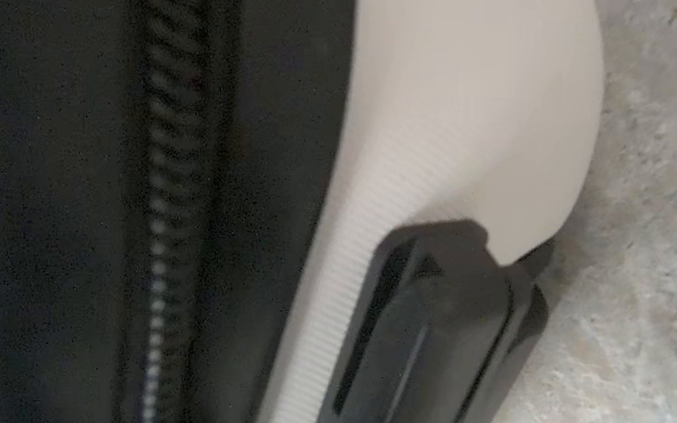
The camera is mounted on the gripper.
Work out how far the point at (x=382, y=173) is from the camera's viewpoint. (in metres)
0.076 m.
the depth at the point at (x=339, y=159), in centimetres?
7.0 cm.
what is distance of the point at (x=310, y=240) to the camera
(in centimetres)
7.1 cm.
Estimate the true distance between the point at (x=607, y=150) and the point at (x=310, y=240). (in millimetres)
88 mm.
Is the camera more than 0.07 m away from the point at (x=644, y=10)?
Yes.
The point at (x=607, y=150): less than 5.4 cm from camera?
No.
